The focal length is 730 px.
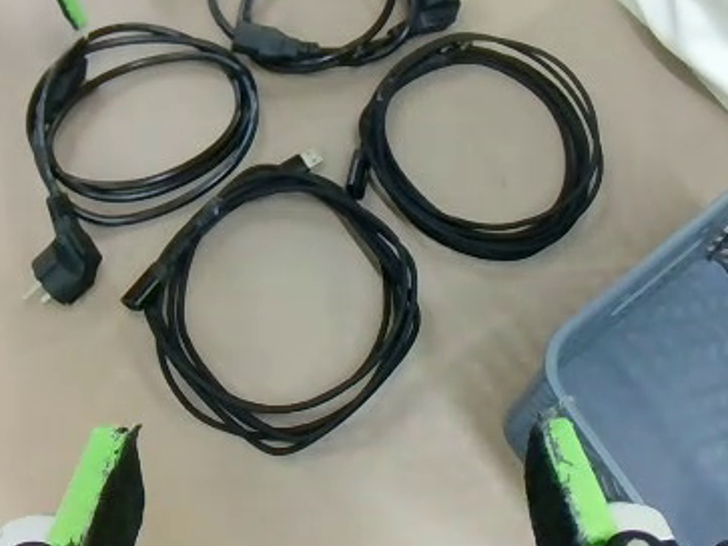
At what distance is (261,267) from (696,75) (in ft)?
1.25

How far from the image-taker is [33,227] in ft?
1.48

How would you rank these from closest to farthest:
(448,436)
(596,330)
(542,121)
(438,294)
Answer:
(596,330), (448,436), (438,294), (542,121)

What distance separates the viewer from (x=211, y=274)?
44.8 centimetres

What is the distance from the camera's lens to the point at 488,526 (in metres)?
0.40

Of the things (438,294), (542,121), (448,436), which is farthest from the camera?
(542,121)

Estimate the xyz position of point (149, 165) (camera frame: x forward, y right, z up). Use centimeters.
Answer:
(47.5, -14.5, 7.2)

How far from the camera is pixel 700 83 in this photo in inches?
21.07

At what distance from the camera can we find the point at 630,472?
0.41 m

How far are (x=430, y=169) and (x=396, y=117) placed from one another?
0.155 ft

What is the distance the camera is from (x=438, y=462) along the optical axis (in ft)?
1.35

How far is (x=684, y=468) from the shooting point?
0.41 metres

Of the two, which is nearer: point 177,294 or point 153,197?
point 177,294

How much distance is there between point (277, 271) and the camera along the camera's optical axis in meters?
0.45

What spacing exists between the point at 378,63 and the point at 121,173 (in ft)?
0.66

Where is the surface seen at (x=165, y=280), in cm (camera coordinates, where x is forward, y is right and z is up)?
(42.2, -11.8, -0.5)

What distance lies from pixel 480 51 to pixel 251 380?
29.0cm

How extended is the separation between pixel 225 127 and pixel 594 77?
0.922 ft

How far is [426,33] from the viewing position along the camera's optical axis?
52.3cm

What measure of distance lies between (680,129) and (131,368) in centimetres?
42.9

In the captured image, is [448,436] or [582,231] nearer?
[448,436]

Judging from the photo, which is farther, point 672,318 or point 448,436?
point 672,318

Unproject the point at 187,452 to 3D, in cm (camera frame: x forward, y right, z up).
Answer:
(40.5, -10.1, -10.5)
